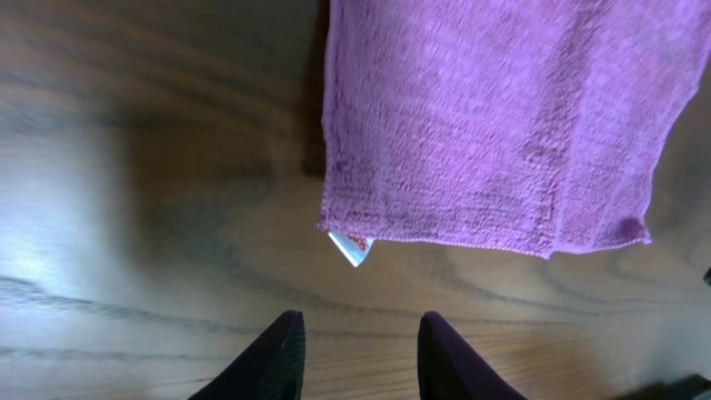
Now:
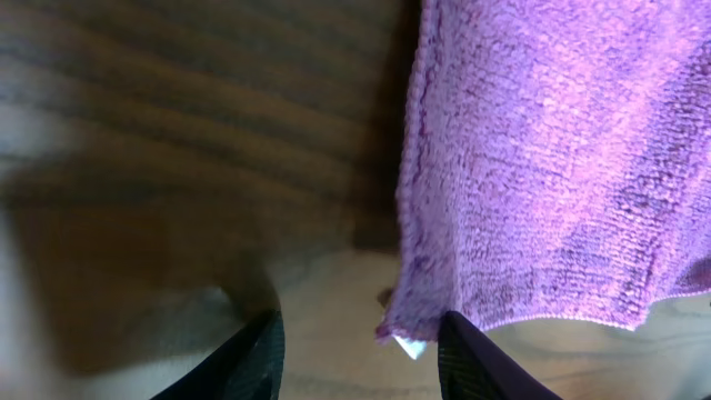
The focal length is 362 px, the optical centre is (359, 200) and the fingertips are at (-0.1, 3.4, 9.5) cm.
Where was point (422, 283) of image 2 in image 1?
[343, 181]
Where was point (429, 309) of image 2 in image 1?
[352, 203]
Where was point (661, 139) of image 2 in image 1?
[547, 103]
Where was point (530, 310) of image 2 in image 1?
[455, 238]
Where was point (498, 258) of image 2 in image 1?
[420, 192]
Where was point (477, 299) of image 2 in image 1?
[402, 218]
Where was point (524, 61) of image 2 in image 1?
[418, 41]
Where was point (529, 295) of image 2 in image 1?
[452, 225]
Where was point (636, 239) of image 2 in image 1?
[539, 182]
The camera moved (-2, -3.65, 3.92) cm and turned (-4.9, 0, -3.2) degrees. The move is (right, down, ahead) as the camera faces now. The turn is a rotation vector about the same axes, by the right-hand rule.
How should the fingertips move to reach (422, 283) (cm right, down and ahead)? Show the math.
In image 1: (343, 181)
Lens distortion: small
With the camera's turn undone = (343, 181) rotated by (4.9, 0, 3.2) degrees = (345, 149)
Shift in y = 149 - 283 = -134 px
Pixels from centre = 149 - 200 = -51 px
Depth = (focal length * move down - pixels from centre * move ahead) / shift = (362 * (-3.65) - (-51) * 3.92) / (-134) = (-1321.3 - (-199.92)) / (-134) = -1121.38 / (-134) = 8.4 cm
Right of the camera = (x - centre x) * depth / focal length = (422 - 359) * 8.4 / 362 = 1.5 cm
Down from the camera = (y - centre y) * depth / focal length = (283 - 200) * 8.4 / 362 = 1.9 cm
Offset = (right, down, depth) - fingertips = (1.5, 1.9, 8.4) - (-0.1, 3.4, 9.5) = (1.6, -1.5, -1.1) cm
Between the fingers? no
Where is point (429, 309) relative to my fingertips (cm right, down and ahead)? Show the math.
In image 1: (352, 203)
Lens distortion: small
With the camera's turn undone = (352, 203) rotated by (4.9, 0, 3.2) degrees = (353, 172)
Shift in y = 172 - 309 = -137 px
Pixels from centre = 172 - 200 = -28 px
Depth = (focal length * move down - pixels from centre * move ahead) / shift = (362 * (-3.65) - (-28) * 3.92) / (-137) = (-1321.3 - (-109.76)) / (-137) = -1211.54 / (-137) = 8.8 cm
Right of the camera = (x - centre x) * depth / focal length = (429 - 359) * 8.8 / 362 = 1.7 cm
Down from the camera = (y - centre y) * depth / focal length = (309 - 200) * 8.8 / 362 = 2.6 cm
Offset = (right, down, depth) - fingertips = (1.7, 2.6, 8.8) - (-0.1, 3.4, 9.5) = (1.8, -0.8, -0.7) cm
Between the fingers? yes
